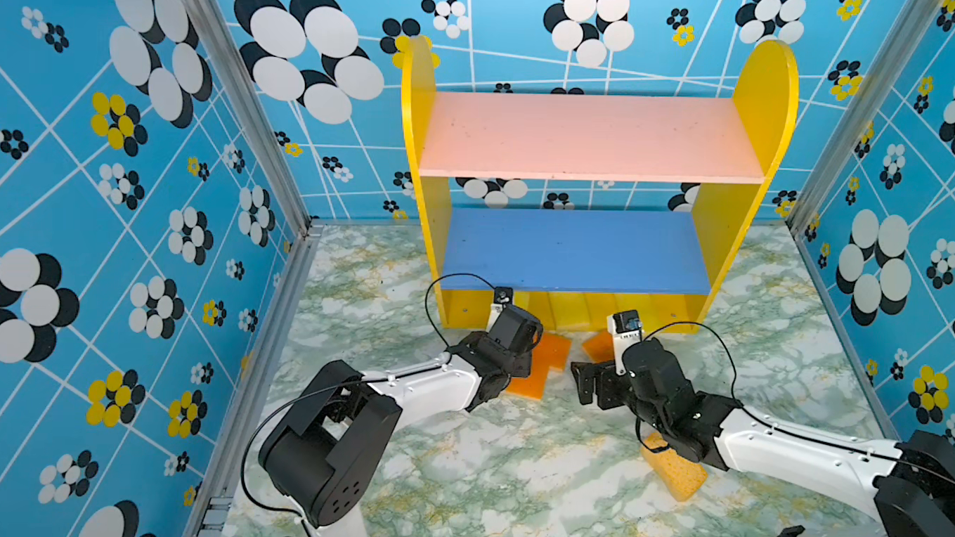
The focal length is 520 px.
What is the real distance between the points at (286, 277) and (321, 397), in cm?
77.8
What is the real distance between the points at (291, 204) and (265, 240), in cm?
12.1
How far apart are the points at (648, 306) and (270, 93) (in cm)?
86.0
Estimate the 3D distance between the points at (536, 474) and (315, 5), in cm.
87.8
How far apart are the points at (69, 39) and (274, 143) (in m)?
0.465
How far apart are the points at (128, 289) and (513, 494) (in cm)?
65.0
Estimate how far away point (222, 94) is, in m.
0.954
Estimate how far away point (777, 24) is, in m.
0.911
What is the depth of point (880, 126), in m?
0.985
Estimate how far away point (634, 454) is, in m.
0.881
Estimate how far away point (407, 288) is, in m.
1.116
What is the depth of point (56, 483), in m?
0.626
